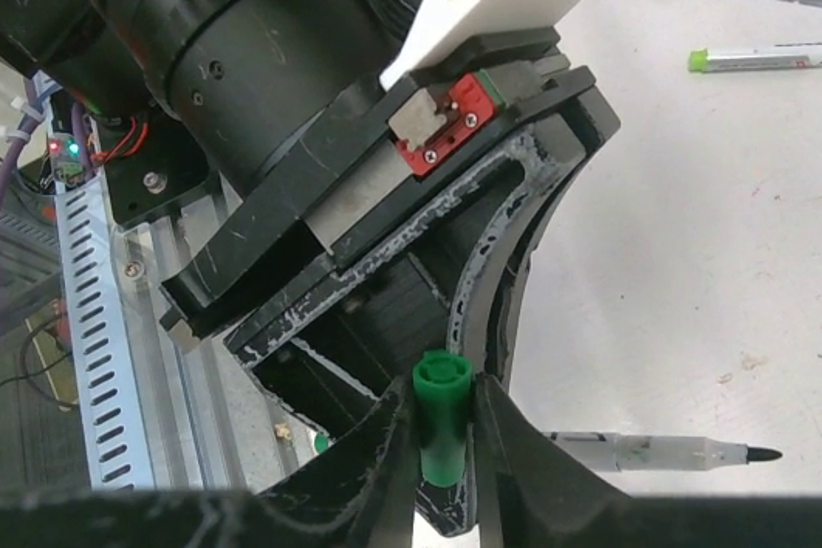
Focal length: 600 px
**A tight bounding box around the green tube cap located at x=441, y=375 must grow to also include the lime green cap located at x=700, y=58. Which side edge has to be pushed outward, the right or left one?**
Right

**Camera's view: is rightward or leftward the way to push the lime green cap located at x=700, y=58 so it ends up touching the green tube cap located at x=441, y=375?**
Leftward

**If this image loads line by line from the bottom up, which of the green tube cap located at x=441, y=375 or the lime green cap located at x=700, y=58 appears on screen first?**
The green tube cap

